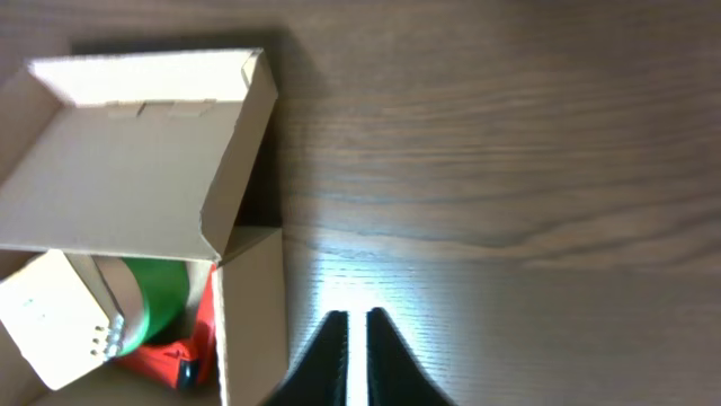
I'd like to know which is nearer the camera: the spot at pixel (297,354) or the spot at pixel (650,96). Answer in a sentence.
Looking at the spot at pixel (297,354) and the spot at pixel (650,96), the camera sits closer to the spot at pixel (650,96).
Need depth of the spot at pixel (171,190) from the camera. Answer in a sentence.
Along the camera's viewing axis, the spot at pixel (171,190) is 23.5 cm out.
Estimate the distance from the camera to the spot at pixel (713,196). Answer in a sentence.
Measured from the camera, the spot at pixel (713,196) is 24.7 cm away.
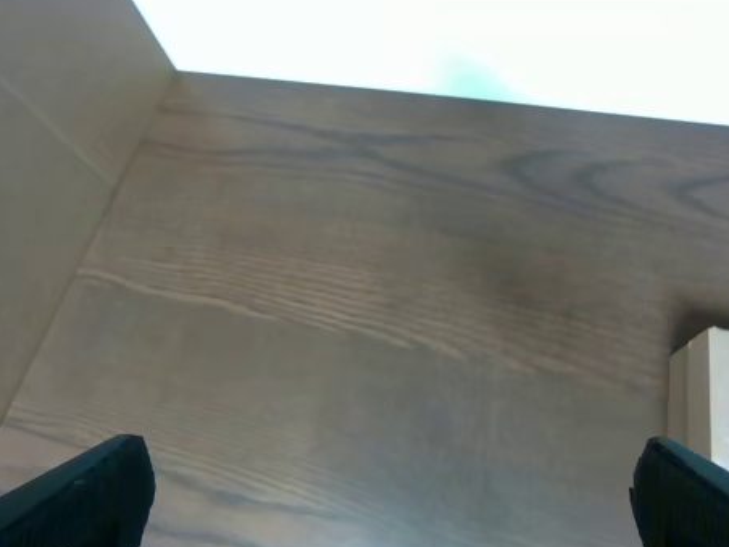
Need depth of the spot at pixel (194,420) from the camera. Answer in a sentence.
Along the camera's viewing axis, the spot at pixel (194,420) is 58.8 cm out.
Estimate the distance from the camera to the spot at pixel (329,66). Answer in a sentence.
Measured from the camera, the spot at pixel (329,66) is 72.7 cm away.
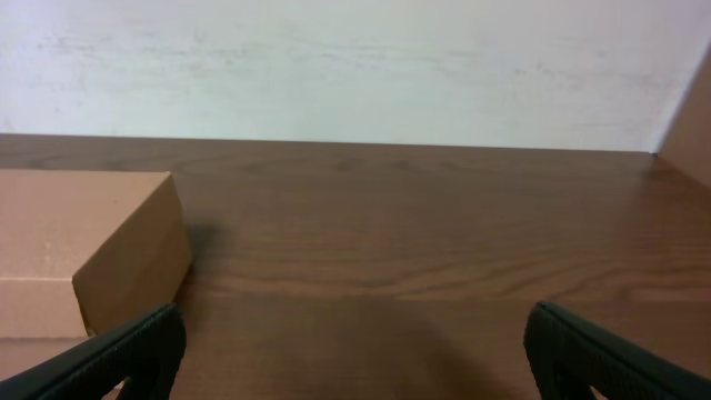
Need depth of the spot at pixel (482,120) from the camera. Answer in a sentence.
Along the camera's viewing axis, the spot at pixel (482,120) is 60.4 cm out.
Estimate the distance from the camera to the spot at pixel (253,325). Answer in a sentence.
Measured from the camera, the spot at pixel (253,325) is 29.6 cm away.
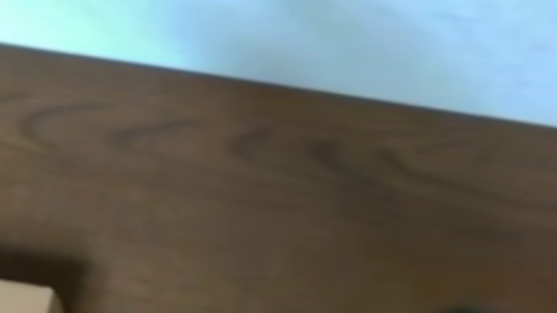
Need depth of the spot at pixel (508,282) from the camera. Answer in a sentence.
Along the camera's viewing axis, the spot at pixel (508,282) is 65.4 cm out.
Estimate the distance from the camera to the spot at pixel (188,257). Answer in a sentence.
Measured from the camera, the spot at pixel (188,257) is 59.6 cm away.
